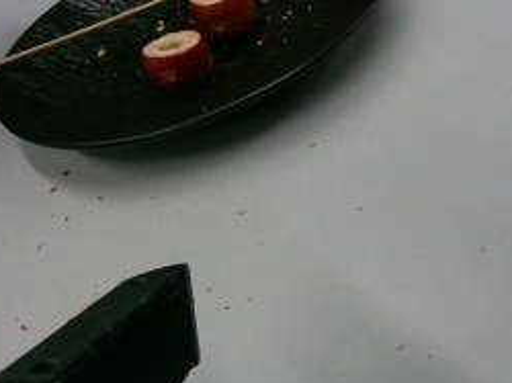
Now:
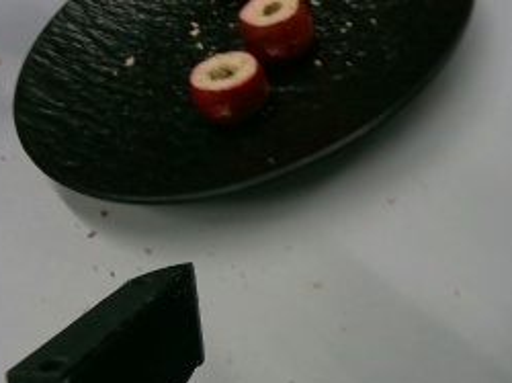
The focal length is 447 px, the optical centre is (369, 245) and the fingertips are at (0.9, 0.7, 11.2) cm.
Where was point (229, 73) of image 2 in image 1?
[176, 45]
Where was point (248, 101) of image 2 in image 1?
[192, 68]
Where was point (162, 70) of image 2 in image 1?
[129, 58]
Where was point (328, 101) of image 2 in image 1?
[264, 68]
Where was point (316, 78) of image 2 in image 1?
[257, 54]
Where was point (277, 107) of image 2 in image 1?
[221, 77]
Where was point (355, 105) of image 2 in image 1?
[282, 66]
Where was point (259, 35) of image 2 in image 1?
[205, 14]
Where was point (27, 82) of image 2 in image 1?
[8, 69]
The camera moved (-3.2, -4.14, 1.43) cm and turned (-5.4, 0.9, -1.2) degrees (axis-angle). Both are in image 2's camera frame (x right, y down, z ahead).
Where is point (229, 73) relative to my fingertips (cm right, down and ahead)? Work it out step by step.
Same point in image 1: (176, 45)
Lens distortion: small
Without the rotation = (176, 45) rotated by (5.4, -0.9, 1.2) degrees = (163, -14)
Shift in y = -14 - 73 = -87 px
Pixels from centre = -14 - 245 = -259 px
Depth = (focal length · move down - pixels from centre · move ahead) / shift = (447 · (-4.14) - (-259) · 1.43) / (-87) = (-1850.58 - (-370.37)) / (-87) = -1480.21 / (-87) = 17.0 cm
Right of the camera = (x - centre x) · depth / focal length = (229 - 369) · 17.0 / 447 = -5.3 cm
Down from the camera = (y - centre y) · depth / focal length = (73 - 245) · 17.0 / 447 = -6.5 cm
From the fingertips = (right, down, depth) - fingertips = (-5.3, -6.5, 17.0) - (0.9, 0.7, 11.2) = (-6.2, -7.2, 5.8) cm
Would the fingertips close on that exact spot? no
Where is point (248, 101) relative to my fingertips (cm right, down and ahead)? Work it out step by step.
Same point in image 1: (192, 68)
Lens distortion: small
Without the rotation = (192, 68) rotated by (5.4, -0.9, 1.2) degrees = (180, 12)
Shift in y = 12 - 101 = -89 px
Pixels from centre = 12 - 245 = -233 px
Depth = (focal length · move down - pixels from centre · move ahead) / shift = (447 · (-4.14) - (-233) · 1.43) / (-89) = (-1850.58 - (-333.19)) / (-89) = -1517.39 / (-89) = 17.0 cm
Right of the camera = (x - centre x) · depth / focal length = (248 - 369) · 17.0 / 447 = -4.6 cm
Down from the camera = (y - centre y) · depth / focal length = (101 - 245) · 17.0 / 447 = -5.5 cm
From the fingertips = (right, down, depth) - fingertips = (-4.6, -5.5, 17.0) - (0.9, 0.7, 11.2) = (-5.5, -6.2, 5.8) cm
Would the fingertips close on that exact spot? no
